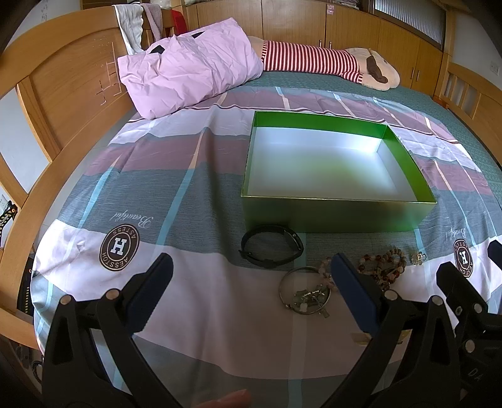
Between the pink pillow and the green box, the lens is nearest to the green box.
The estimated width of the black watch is 0.074 metres.
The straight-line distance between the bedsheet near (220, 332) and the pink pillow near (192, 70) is 0.647 metres.
